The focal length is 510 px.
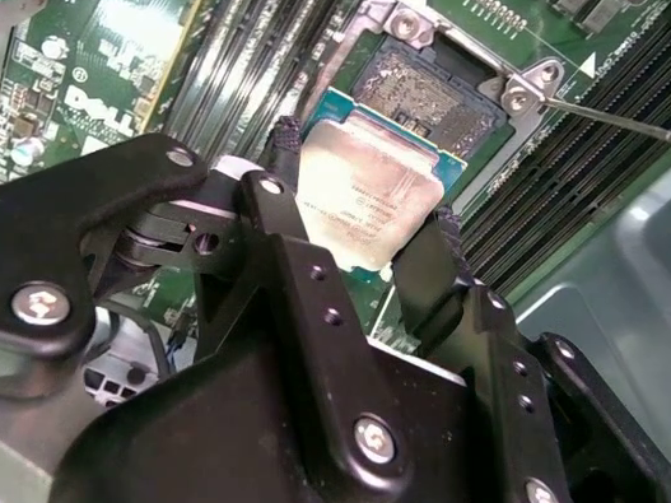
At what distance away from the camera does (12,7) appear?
0.408 feet

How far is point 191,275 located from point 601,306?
0.556 feet

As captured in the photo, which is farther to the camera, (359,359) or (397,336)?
(397,336)

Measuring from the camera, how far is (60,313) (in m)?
0.061

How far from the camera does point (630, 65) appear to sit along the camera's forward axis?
16.6cm

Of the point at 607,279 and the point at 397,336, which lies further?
the point at 397,336

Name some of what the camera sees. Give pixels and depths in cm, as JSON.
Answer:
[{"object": "cpu", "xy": [377, 176], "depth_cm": 14.1}]

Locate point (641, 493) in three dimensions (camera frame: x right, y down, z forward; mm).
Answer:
(51, 40, 87)

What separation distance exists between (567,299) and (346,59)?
0.426 feet

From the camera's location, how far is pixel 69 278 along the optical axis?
6.5 centimetres

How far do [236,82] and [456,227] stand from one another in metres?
0.090

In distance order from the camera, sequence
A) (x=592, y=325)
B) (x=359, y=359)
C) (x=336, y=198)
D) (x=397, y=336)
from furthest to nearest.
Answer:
1. (x=397, y=336)
2. (x=592, y=325)
3. (x=336, y=198)
4. (x=359, y=359)

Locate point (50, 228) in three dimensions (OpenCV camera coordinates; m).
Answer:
(-0.041, -0.003, 0.070)

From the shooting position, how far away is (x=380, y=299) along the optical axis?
0.232 meters

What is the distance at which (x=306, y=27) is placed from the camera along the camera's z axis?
16.1cm

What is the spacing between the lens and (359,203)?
0.480 feet

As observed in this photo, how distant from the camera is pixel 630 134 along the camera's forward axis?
0.586ft
